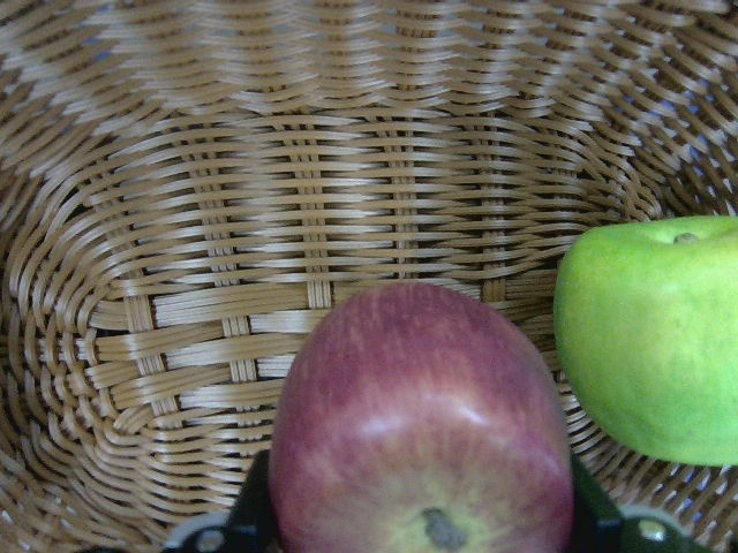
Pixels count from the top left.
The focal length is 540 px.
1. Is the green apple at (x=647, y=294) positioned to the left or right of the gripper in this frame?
Right
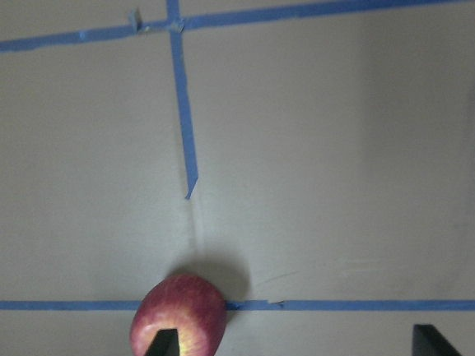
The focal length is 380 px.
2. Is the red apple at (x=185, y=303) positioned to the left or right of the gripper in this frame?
Left
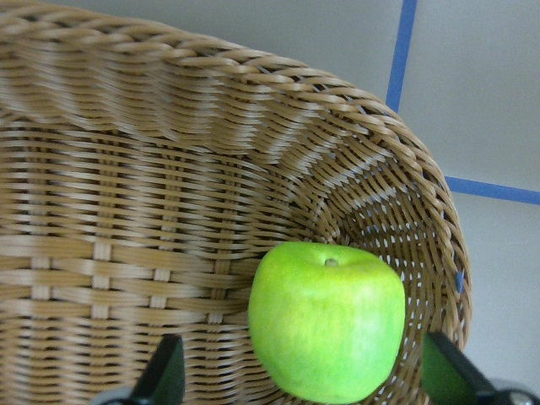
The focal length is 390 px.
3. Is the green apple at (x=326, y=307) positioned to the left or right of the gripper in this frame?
Right
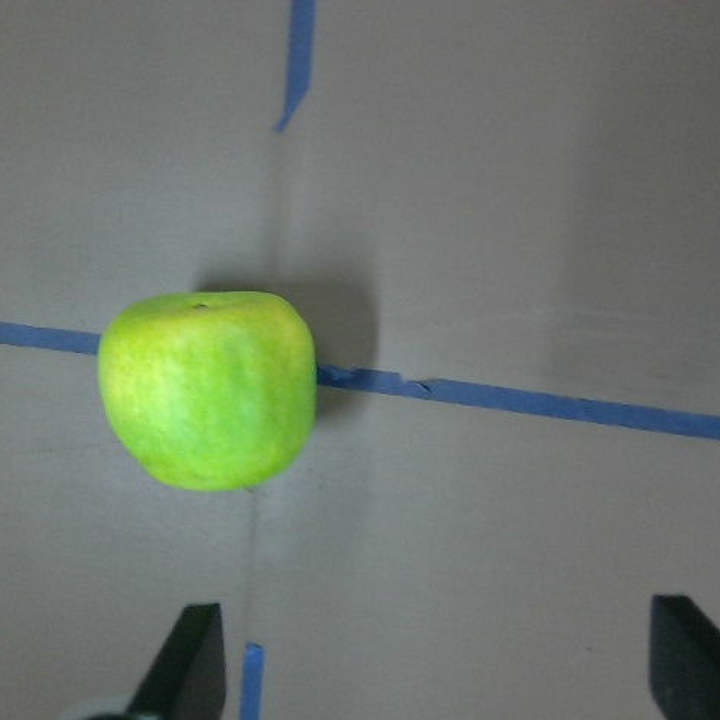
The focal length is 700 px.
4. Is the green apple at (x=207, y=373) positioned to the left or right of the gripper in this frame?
Left
